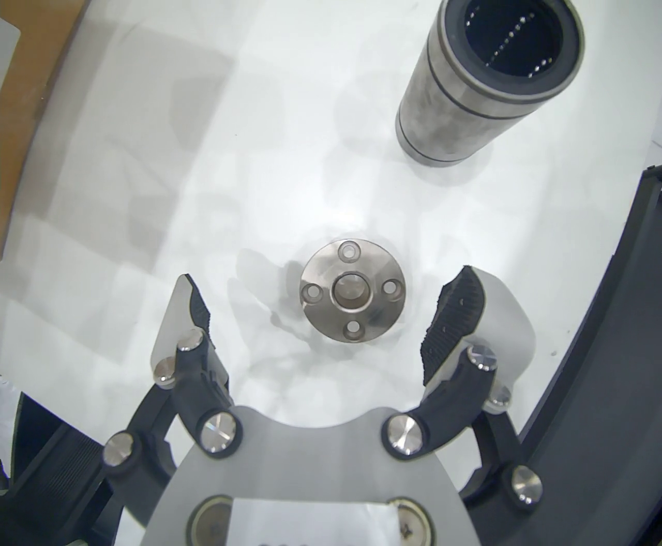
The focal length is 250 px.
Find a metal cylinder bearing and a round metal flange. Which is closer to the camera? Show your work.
Metal cylinder bearing: at (485, 77), depth: about 7.3 cm
Round metal flange: at (354, 296), depth: about 12.9 cm
Compare the depths: 7.3 < 12.9
Closer to the camera: metal cylinder bearing
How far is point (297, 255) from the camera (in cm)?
15.6
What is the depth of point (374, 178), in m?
0.148
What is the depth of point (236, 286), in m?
0.161
